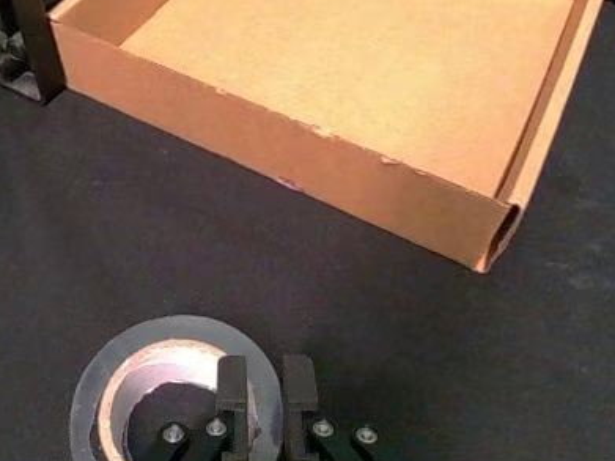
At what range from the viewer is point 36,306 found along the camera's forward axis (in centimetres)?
20.9

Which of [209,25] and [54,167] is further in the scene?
[209,25]

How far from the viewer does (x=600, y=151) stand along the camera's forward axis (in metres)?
0.277

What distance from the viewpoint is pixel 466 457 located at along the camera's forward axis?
0.640ft

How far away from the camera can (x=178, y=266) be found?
22.3 cm

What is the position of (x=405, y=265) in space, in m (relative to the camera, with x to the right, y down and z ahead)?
(0.035, 0.012, 0.233)

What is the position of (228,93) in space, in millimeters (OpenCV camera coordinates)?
(-29, -51, 226)

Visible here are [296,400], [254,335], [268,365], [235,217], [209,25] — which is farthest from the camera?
[209,25]

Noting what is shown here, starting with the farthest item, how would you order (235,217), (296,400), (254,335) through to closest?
(235,217)
(254,335)
(296,400)

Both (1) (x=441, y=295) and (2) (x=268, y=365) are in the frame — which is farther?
(1) (x=441, y=295)

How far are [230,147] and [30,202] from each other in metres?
0.082

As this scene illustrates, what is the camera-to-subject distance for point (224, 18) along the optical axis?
310mm

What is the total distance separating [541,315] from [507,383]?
0.030 meters

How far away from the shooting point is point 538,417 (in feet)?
0.672

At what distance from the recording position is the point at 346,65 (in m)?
0.296

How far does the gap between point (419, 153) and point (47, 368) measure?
0.168m

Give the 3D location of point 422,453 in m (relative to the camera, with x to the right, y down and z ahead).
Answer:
(0.034, 0.066, 0.194)

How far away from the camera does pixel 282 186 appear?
249 mm

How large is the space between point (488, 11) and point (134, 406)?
0.266 metres

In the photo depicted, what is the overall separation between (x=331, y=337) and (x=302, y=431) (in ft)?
0.190

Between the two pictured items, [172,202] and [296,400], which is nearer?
[296,400]

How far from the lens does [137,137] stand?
258mm

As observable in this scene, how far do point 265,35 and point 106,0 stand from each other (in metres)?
0.080
